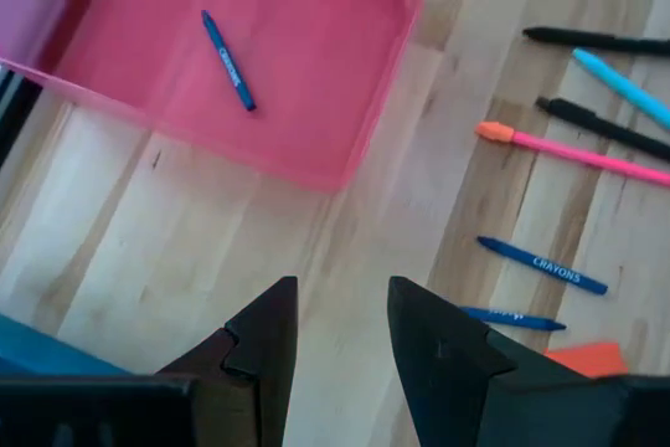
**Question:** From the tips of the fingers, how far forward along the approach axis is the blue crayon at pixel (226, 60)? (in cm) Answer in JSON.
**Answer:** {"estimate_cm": 22}

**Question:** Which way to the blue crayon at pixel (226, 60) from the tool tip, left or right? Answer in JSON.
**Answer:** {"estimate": "left"}

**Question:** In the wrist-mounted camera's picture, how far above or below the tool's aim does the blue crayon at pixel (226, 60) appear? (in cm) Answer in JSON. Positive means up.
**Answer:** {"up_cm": 7}

